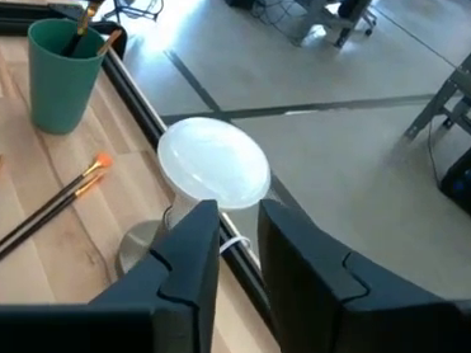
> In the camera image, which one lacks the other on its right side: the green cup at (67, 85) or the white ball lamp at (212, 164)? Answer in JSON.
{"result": "the white ball lamp"}
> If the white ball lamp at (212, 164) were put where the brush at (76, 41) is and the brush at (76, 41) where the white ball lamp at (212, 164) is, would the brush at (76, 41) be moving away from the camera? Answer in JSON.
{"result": "no"}
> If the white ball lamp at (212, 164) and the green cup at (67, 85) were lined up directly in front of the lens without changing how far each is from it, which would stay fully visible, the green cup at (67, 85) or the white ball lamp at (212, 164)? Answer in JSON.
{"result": "the white ball lamp"}
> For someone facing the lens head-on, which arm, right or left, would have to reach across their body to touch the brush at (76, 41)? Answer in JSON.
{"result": "left"}
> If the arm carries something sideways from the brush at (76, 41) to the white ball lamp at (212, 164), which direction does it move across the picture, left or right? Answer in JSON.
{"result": "right"}
